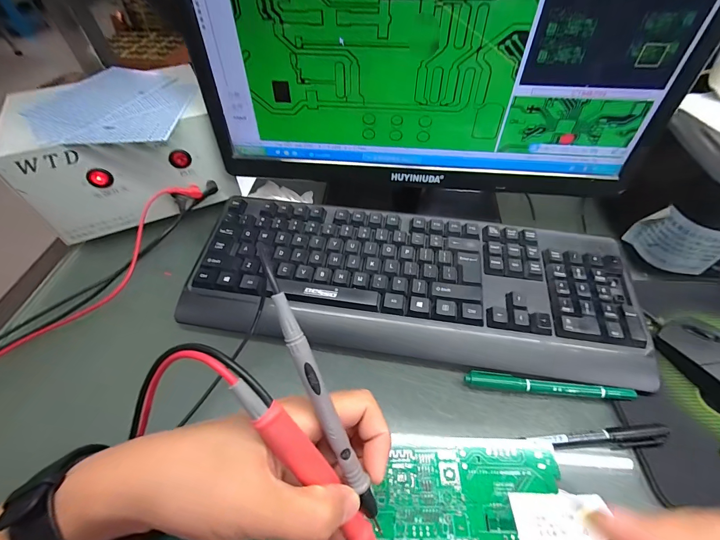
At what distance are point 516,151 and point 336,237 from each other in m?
0.205

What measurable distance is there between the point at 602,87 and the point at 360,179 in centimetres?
34.4

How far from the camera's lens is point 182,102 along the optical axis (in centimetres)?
36.7

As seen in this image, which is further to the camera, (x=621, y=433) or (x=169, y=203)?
(x=169, y=203)

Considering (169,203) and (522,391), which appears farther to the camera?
(169,203)

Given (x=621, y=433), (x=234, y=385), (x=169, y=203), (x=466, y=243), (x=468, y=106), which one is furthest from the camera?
(x=169, y=203)

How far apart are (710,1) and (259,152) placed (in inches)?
15.71

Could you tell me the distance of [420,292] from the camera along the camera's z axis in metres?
0.317

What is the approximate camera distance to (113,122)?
0.339m

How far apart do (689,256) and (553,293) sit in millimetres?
157

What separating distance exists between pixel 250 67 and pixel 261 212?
0.466 feet

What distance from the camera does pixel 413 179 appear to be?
1.207 ft

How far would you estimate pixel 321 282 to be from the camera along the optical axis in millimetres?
325

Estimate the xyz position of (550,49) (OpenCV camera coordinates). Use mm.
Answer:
(159, -183, 274)

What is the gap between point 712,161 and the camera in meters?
0.305

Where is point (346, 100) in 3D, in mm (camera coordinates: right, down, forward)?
(-13, -165, 321)

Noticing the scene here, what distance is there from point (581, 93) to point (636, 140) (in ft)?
0.258

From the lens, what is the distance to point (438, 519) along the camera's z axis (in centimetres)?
20.0

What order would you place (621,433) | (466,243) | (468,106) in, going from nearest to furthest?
(621,433) < (468,106) < (466,243)

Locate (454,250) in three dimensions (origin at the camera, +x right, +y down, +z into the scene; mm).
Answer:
(99, -20, 343)

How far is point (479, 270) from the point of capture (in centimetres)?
33.1

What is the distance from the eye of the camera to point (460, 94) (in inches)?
12.07
